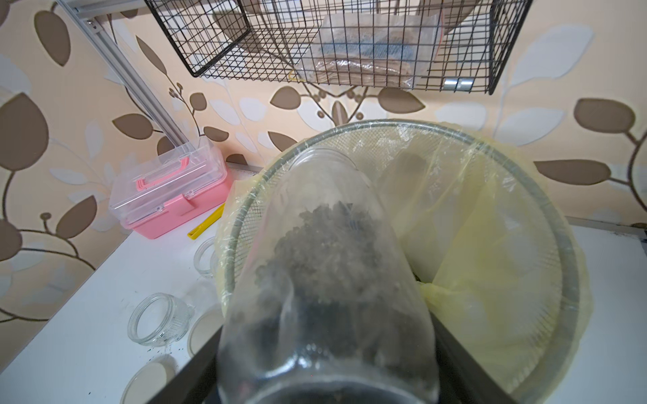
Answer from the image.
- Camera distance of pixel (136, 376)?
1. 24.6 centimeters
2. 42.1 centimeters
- 2.
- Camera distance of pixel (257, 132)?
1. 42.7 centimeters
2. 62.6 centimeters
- 2.
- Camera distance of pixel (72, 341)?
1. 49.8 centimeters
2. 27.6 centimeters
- 1.
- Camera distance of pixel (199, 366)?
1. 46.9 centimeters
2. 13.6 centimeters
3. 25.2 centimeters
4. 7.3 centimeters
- 4.
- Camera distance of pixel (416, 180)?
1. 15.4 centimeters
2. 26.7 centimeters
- 2.
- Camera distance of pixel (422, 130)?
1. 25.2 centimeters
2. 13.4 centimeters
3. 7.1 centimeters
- 1.
